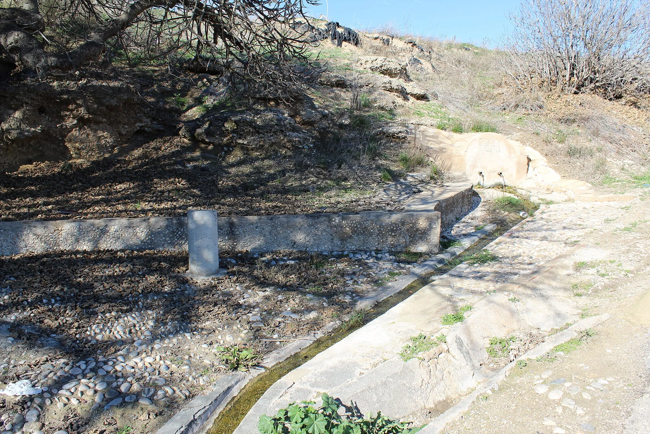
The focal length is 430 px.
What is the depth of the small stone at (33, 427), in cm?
241.2
